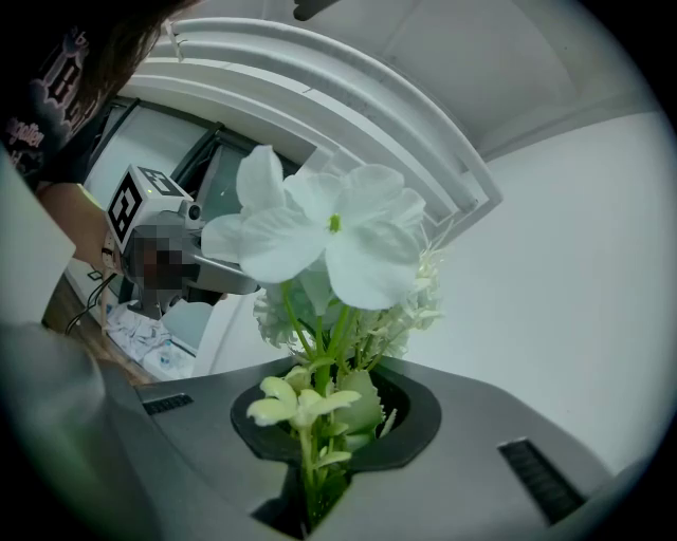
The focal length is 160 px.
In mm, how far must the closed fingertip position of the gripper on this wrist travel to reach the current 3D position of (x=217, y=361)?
966

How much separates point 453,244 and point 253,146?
59.81 inches

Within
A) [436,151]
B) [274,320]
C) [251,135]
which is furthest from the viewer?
[251,135]

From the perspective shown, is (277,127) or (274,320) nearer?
(274,320)

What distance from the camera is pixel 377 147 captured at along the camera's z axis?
2.760 ft

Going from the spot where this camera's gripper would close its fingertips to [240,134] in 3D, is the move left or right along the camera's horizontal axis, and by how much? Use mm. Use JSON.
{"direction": "left", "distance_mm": 726}

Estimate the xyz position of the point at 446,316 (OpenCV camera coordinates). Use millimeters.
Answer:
(533, 239, 691)

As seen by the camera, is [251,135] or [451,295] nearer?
[451,295]

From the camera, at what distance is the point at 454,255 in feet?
2.727

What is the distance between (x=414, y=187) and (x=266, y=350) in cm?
134.4

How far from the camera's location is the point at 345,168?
2.934ft

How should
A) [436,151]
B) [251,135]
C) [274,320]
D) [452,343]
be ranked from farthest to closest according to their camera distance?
1. [251,135]
2. [436,151]
3. [452,343]
4. [274,320]

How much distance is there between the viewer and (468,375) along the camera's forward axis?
449 mm

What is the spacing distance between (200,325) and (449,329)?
142.8cm

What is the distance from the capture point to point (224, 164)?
39.24 inches

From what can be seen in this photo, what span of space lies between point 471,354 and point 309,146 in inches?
52.46

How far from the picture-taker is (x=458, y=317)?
24.81 inches

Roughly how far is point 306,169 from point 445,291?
1019 mm

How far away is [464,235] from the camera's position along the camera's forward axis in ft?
2.668

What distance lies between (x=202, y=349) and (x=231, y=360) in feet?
0.547

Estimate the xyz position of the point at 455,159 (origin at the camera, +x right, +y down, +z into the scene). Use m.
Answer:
(0.728, -0.690, 0.757)

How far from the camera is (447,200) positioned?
0.941m

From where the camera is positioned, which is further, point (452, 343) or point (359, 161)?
point (359, 161)

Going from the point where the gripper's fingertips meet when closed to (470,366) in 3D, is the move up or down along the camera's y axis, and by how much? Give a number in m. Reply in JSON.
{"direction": "down", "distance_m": 0.329}

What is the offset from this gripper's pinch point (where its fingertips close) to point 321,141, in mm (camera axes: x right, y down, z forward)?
(-103, -814, 695)

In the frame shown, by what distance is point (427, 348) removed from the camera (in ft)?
2.267

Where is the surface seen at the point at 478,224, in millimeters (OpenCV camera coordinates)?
(814, -258, 745)
